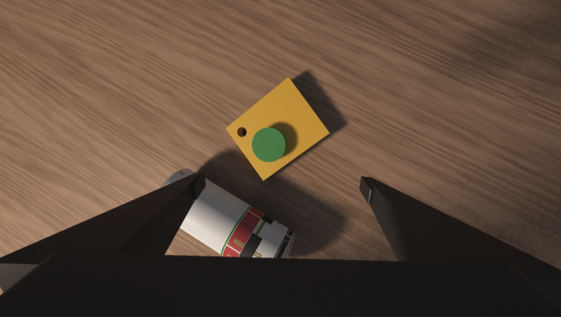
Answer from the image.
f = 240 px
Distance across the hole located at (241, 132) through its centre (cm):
1.0 centimetres
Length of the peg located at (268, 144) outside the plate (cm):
0.9 centimetres
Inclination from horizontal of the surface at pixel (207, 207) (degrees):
36°
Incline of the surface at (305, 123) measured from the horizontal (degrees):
0°
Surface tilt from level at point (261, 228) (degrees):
56°
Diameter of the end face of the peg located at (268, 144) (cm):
3.3 centimetres
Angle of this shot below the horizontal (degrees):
77°
